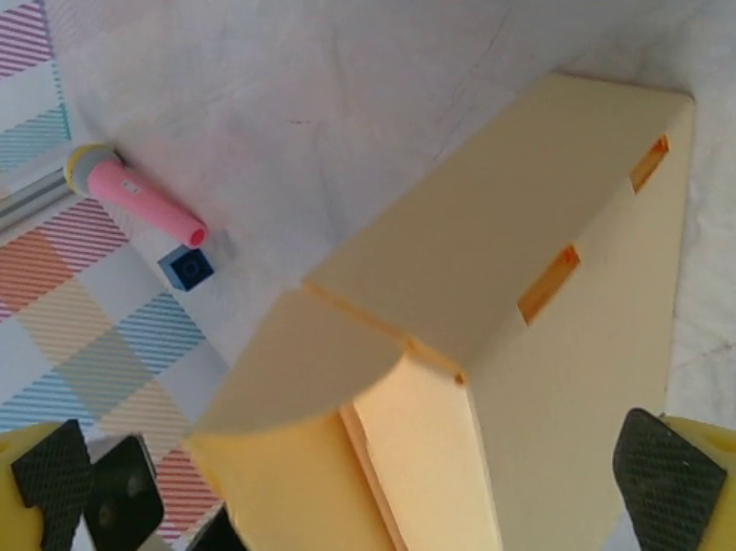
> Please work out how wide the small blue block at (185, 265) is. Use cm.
roughly 4.1 cm
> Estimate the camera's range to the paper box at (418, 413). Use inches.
roughly 4.5 in
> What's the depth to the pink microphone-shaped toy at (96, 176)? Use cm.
roughly 52.4 cm
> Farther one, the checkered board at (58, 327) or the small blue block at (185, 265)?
the checkered board
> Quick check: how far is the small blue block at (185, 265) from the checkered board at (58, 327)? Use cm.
roughly 32.9 cm
